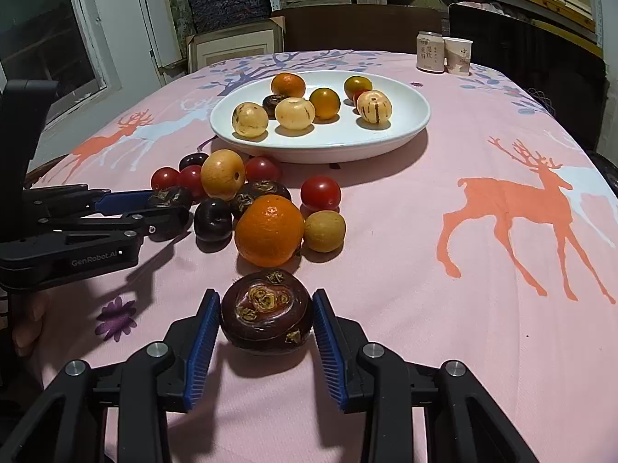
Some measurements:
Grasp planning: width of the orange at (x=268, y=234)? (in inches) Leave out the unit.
1.5
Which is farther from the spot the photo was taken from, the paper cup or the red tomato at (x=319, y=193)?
paper cup
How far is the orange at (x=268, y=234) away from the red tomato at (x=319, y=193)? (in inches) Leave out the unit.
2.3
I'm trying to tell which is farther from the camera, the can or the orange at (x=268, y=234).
can
